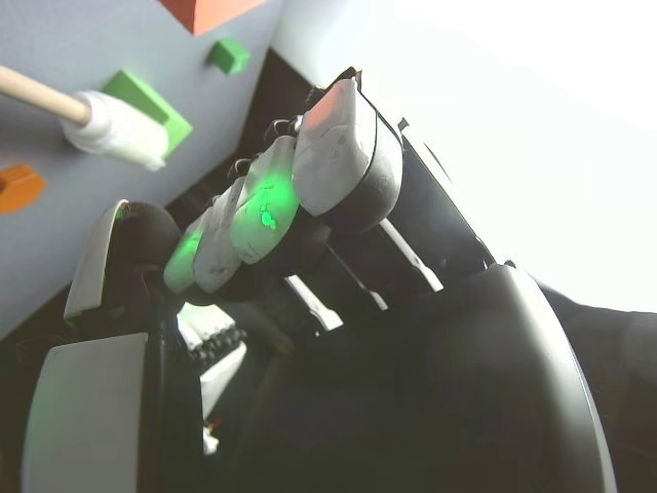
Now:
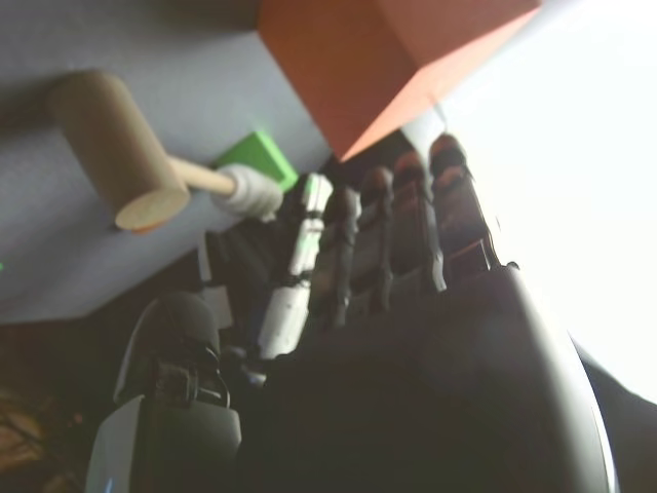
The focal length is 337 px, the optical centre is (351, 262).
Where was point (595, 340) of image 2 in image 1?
[540, 261]
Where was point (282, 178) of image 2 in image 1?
[165, 118]
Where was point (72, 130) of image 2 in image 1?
out of view
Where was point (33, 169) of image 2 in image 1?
out of view
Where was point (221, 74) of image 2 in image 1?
out of view
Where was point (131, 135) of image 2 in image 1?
out of view
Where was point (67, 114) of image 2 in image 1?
out of view
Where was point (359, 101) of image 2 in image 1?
out of view
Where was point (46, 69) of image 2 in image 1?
out of view
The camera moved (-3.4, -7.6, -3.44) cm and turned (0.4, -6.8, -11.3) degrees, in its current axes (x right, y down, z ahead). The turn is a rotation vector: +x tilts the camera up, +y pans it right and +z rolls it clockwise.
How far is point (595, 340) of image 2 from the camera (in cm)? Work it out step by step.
In image 1: (540, 261)
Lens distortion: small
Corrected for the turn = (540, 261) rotated by (-0.4, 6.8, 11.3) degrees = (592, 307)
Parallax in y = 307 - 340 = -33 px
Pixels from centre = 307 - 262 = 45 px
Depth = (focal length * move down - pixels from centre * move ahead) / parallax = (337 * (-7.6) - 45 * (-3.44)) / (-33) = (-2561.2 - (-154.8)) / (-33) = -2406.4 / (-33) = 72.9 cm
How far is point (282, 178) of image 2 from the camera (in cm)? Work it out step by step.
In image 1: (165, 118)
Lens distortion: small
Corrected for the turn = (165, 118) rotated by (-0.4, 6.8, 11.3) degrees = (244, 100)
Parallax in y = 100 - 178 = -78 px
Pixels from centre = 100 - 262 = -162 px
Depth = (focal length * move down - pixels from centre * move ahead) / parallax = (337 * (-7.6) - (-162) * (-3.44)) / (-78) = (-2561.2 - 557.28) / (-78) = -3118.48 / (-78) = 40.0 cm
